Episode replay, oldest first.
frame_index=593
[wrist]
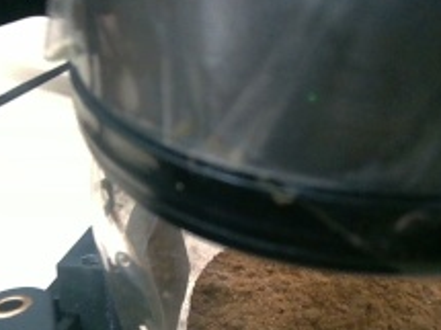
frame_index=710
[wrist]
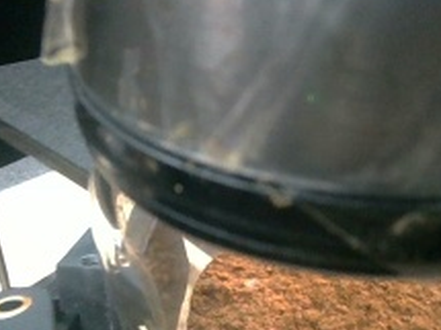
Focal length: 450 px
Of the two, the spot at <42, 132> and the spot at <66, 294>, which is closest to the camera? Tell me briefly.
The spot at <66, 294>.
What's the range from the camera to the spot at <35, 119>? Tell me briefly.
Looks like 30.5 cm.
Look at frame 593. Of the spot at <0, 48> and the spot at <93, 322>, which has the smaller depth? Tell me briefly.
It's the spot at <93, 322>.
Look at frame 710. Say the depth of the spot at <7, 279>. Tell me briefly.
Maybe 42.0 cm.
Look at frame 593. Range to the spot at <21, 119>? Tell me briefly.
Maybe 42.3 cm.
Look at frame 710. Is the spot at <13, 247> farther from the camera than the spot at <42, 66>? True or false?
True
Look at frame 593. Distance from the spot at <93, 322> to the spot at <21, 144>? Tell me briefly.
Around 34.9 cm.
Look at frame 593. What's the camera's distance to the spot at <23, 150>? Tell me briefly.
38.2 cm, roughly.
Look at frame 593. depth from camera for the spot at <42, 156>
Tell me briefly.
It's roughly 37.5 cm from the lens.
